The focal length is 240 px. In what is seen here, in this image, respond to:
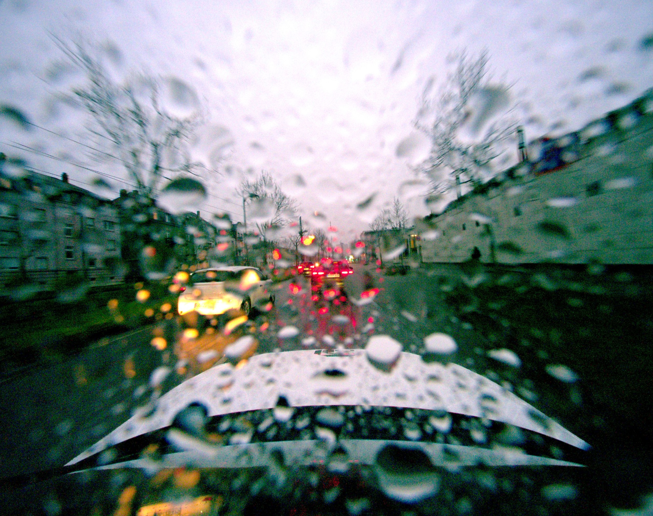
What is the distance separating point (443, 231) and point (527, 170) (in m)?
26.3

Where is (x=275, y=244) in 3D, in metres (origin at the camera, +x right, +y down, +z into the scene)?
(-13.88, -3.13, 61.50)

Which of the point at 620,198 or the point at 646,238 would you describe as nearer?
the point at 646,238

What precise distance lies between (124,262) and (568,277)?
6313 centimetres

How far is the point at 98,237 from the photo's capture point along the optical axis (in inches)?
1522

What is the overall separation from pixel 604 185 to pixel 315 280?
12841 millimetres

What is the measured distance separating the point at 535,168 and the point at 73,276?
1991 inches

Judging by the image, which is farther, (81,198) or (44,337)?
(81,198)

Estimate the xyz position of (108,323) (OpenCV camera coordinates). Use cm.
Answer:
(-567, 169, 623)

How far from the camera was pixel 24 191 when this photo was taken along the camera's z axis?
2978 cm

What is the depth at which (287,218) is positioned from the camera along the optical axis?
72.6ft

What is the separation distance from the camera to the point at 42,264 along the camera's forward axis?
31.4 meters

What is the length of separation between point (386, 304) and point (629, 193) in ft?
35.1

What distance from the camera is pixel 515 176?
3.82 metres

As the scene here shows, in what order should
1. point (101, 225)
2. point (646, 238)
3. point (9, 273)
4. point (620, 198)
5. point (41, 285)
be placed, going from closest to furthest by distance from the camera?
point (646, 238) < point (620, 198) < point (9, 273) < point (41, 285) < point (101, 225)

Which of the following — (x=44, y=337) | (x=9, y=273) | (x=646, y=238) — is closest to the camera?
(x=44, y=337)

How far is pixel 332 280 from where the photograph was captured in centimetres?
944

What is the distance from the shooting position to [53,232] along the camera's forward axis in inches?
1286

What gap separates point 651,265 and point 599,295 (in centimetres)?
644

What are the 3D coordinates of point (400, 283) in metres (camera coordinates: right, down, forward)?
(3.67, 1.41, 12.99)

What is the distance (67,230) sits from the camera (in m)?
34.7

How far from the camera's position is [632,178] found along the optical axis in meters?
9.32

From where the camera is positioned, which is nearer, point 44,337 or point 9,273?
point 44,337
